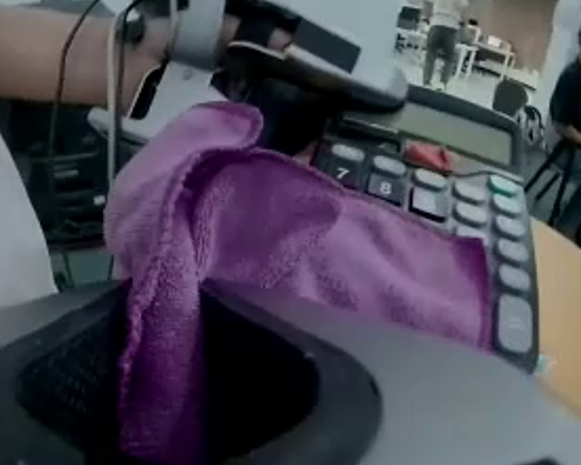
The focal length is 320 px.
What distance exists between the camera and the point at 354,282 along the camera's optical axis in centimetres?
12.8

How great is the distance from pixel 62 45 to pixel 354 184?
25.4 centimetres

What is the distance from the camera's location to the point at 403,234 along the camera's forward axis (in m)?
0.143

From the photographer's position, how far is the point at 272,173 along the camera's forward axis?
0.117 m

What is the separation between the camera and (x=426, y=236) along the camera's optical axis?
0.147 m

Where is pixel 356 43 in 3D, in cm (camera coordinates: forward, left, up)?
(16.5, -4.4, 10.2)

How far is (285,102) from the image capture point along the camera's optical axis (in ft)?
0.639

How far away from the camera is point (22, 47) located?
0.569 ft

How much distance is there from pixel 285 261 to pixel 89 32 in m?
0.239

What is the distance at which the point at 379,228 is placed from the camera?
0.139 meters

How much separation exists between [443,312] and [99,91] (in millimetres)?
258

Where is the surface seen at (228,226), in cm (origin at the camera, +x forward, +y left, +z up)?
(11.1, 2.1, 0.2)

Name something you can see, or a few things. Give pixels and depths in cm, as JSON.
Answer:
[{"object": "purple cloth", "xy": [289, 234], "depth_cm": 12.1}]

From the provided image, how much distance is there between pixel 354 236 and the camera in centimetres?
13.3
